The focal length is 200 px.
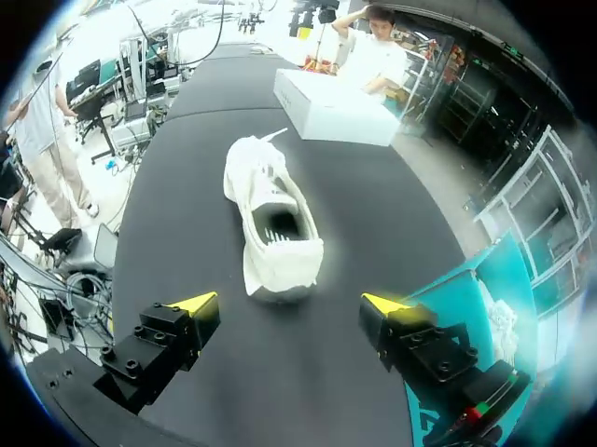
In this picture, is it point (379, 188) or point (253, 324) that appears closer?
point (253, 324)

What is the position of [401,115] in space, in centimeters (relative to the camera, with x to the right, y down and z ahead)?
(179.7, -180.8, 249.6)

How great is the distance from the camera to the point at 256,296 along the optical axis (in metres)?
0.240

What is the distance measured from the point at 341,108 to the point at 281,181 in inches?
11.80

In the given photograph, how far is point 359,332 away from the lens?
23.1cm

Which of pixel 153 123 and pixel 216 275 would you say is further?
pixel 153 123

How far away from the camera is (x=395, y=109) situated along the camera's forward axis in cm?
246.4

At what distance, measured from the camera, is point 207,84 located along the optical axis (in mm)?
643

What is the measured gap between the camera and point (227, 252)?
0.266m

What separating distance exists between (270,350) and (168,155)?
424 mm

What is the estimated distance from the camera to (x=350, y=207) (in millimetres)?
353

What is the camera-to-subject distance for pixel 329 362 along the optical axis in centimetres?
20.4

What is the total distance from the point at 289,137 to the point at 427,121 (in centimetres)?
364.4

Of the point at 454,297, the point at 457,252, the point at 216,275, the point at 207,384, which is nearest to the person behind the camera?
the point at 454,297

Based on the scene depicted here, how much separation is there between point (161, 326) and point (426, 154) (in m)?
3.272

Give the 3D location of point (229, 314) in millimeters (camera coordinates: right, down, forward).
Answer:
(-79, 111, 221)

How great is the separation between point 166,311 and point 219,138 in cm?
43.2

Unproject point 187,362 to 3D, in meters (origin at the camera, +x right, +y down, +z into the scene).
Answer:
(-0.053, 0.070, 0.072)

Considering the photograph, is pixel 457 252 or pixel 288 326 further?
pixel 457 252

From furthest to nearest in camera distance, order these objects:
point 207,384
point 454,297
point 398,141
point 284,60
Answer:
point 398,141
point 284,60
point 207,384
point 454,297

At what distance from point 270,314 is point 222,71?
1181 millimetres

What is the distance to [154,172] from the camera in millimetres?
325

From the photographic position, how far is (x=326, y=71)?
11.674ft
